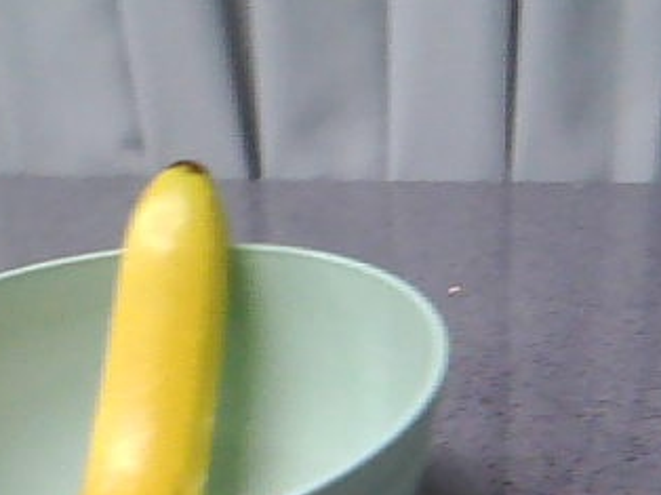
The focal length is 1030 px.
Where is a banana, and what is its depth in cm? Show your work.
Location: (150, 458)
Edge pixels: (105, 352), (219, 372)
Apparent span = √((219 − 105)² + (372 − 352)²) = 116 px
True span ≈ 3.9 cm
Depth = focal length × true span ÷ apparent span = 1030 × 3.9 ÷ 116 = 34.6 cm
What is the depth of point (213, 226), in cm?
37.1
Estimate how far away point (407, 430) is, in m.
0.267
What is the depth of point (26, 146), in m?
0.833
